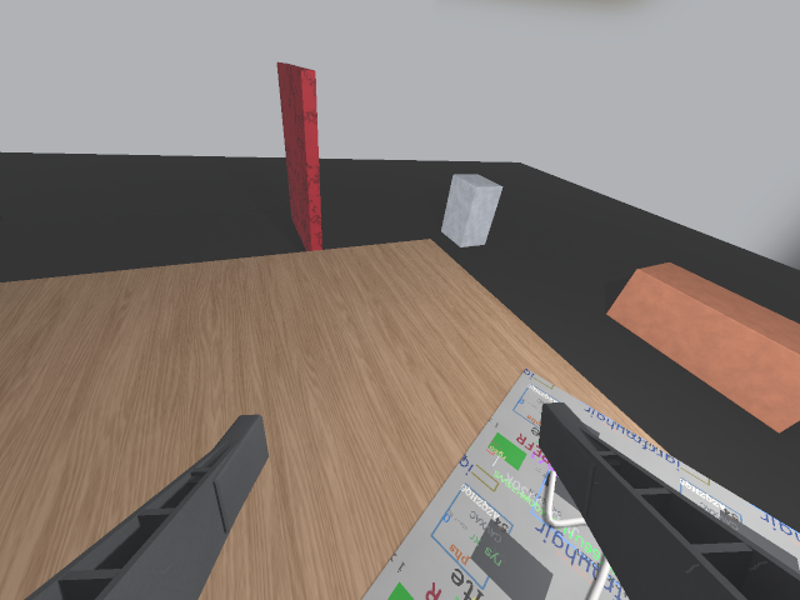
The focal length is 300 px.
1. From the jaws, how far left or right is the surface at 146,410? Answer in millimeters. Number only. Count right as positive.
-310
2. Should the TCP slide left or right to align with the surface at 268,360?
left
3. In the gripper's camera frame: up or down to point at the surface at 105,525?
down
4. In which direction and by how much should the end effector translate sideways to align with the surface at 105,525? Answer in millimeters. Number only. Use signs: + is right.
-274
